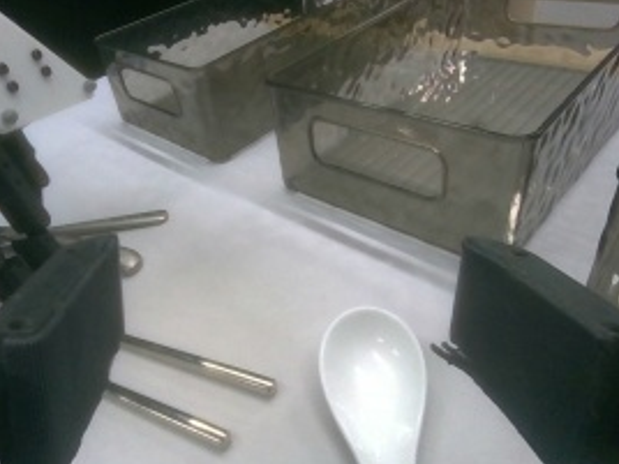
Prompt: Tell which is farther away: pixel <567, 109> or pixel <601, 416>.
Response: Pixel <567, 109>

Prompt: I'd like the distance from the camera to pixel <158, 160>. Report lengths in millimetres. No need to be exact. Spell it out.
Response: Three hundred ninety-two millimetres

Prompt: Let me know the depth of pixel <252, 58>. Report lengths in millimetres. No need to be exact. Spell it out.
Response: Three hundred fifty-nine millimetres

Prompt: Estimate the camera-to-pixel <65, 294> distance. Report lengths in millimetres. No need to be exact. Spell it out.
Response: Sixty-eight millimetres

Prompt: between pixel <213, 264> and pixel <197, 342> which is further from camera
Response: Pixel <213, 264>

